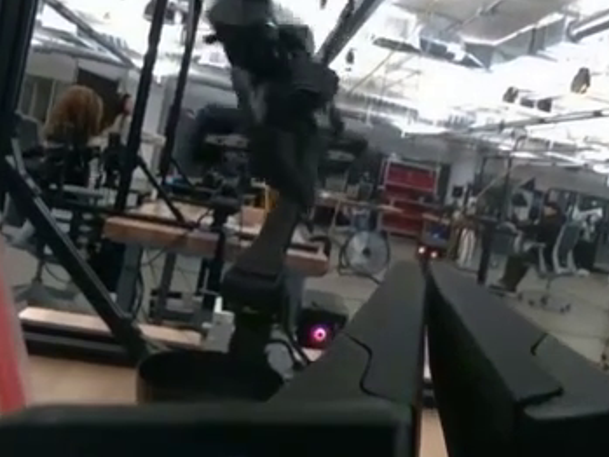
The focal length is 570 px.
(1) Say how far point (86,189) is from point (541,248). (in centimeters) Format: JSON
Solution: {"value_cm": 496.6}
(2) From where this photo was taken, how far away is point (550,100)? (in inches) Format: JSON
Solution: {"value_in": 220.6}
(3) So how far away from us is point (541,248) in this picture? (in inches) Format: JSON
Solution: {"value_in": 229.1}
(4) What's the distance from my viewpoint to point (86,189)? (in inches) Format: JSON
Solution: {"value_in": 85.2}
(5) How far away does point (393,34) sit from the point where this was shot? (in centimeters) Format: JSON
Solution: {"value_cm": 552.3}
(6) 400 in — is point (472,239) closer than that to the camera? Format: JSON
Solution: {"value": true}
